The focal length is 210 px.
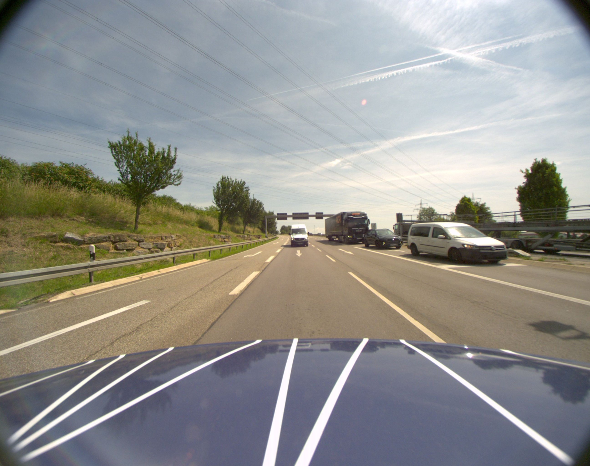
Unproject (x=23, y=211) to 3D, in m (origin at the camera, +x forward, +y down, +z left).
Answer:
(8.78, -1.01, 11.56)

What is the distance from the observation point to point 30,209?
9044 millimetres

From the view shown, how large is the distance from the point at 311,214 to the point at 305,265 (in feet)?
164

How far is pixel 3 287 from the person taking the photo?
4855 mm

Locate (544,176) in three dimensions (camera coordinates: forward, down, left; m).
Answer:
(21.37, -6.08, -25.60)

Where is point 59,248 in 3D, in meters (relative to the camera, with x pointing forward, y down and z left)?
(8.48, 0.55, 9.70)

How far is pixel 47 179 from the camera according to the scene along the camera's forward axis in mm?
11147

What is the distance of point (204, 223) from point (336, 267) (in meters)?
18.9

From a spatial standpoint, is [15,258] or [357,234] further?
[357,234]

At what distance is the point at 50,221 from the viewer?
949cm

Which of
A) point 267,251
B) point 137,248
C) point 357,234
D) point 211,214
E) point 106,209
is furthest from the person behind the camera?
point 211,214

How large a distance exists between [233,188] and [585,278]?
2417cm

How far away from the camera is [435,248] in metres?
9.86

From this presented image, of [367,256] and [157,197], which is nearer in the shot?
[367,256]

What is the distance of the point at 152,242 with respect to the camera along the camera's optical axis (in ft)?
39.6

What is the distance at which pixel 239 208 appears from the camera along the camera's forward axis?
2501 cm

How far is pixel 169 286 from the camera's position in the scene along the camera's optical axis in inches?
278

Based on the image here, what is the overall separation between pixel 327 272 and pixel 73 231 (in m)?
11.9

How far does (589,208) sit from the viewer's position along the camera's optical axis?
34.8 ft

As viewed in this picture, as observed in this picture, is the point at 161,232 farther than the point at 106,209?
Yes

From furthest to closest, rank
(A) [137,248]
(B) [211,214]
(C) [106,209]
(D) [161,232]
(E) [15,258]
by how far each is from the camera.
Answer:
(B) [211,214] > (D) [161,232] > (C) [106,209] > (A) [137,248] > (E) [15,258]

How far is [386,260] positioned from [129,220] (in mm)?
15580

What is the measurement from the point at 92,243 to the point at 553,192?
123 feet
